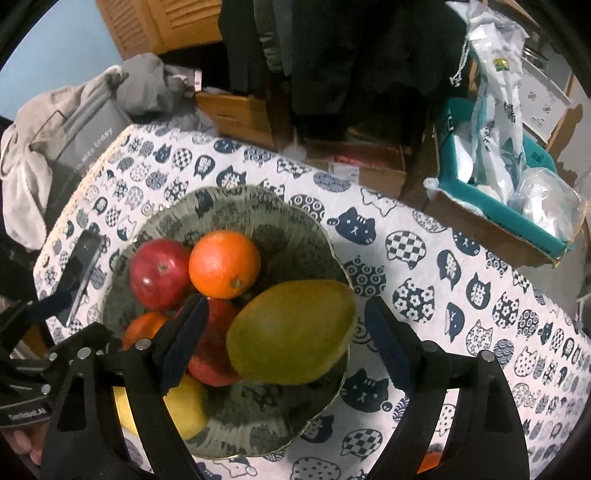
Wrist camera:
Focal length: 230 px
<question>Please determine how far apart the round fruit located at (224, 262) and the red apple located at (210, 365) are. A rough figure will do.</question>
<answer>3 in</answer>
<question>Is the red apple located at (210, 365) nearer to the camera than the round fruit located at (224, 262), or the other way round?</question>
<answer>the red apple</answer>
